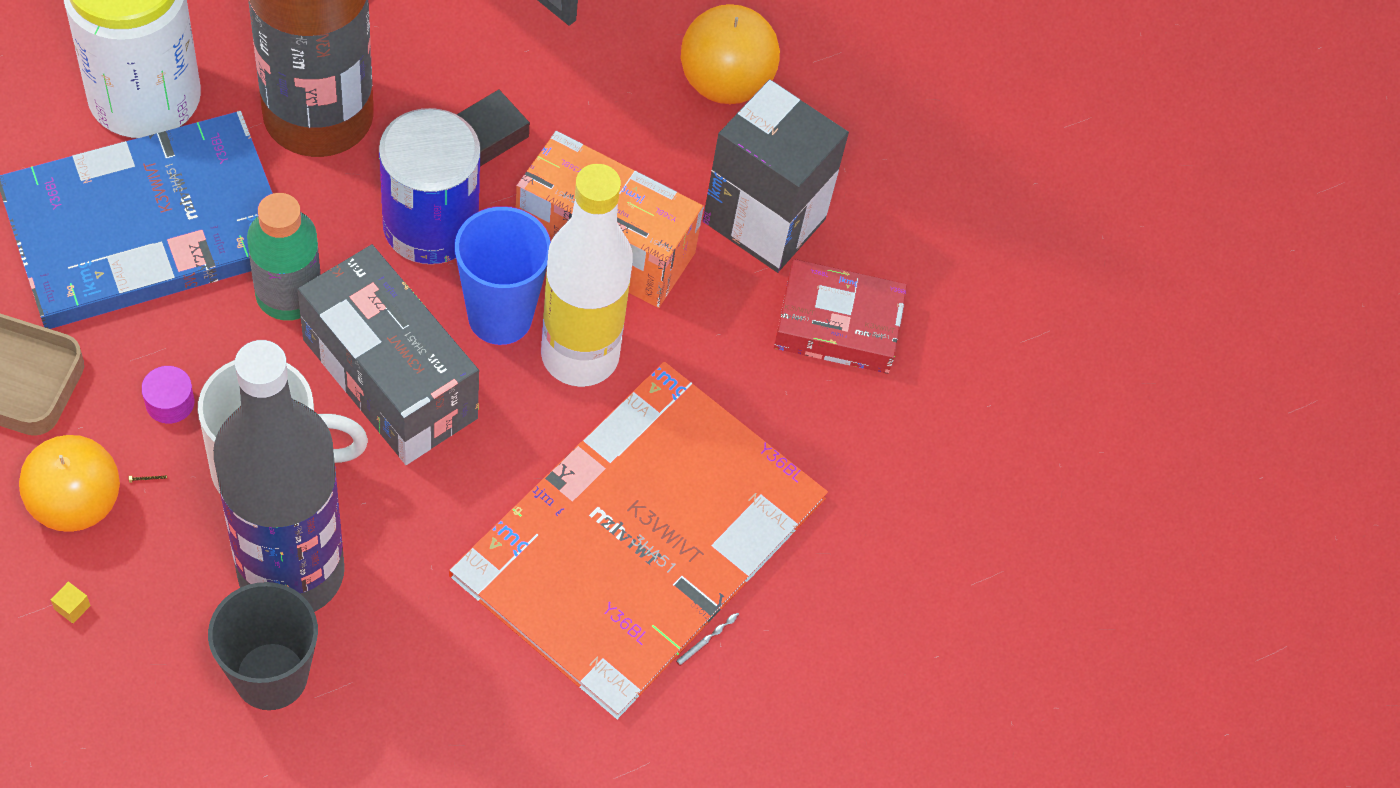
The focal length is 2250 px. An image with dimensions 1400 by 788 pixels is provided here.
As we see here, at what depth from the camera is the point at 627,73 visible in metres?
1.845

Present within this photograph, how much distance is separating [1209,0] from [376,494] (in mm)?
849

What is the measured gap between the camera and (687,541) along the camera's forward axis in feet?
5.359

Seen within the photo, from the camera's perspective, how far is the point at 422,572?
5.297 feet

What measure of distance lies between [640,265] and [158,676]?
0.465 metres

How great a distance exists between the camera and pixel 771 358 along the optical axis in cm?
172.9

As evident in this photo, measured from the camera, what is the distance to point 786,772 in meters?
1.569

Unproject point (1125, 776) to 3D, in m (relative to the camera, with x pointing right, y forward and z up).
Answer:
(0.302, 1.593, -0.271)

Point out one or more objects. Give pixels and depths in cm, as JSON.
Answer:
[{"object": "bottle", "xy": [282, 255], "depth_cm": 162.9}]

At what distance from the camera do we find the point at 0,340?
166.7cm

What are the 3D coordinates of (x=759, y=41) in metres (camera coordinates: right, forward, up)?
(0.047, 1.788, 0.280)

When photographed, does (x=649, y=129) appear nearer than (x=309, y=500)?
No

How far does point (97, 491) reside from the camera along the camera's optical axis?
156.5 cm

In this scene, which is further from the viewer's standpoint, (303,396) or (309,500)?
(303,396)

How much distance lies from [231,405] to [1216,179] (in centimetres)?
81.9

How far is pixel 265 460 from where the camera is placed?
140.4 centimetres

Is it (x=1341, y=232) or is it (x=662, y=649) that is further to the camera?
(x=1341, y=232)

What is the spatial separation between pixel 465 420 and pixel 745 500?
216 millimetres
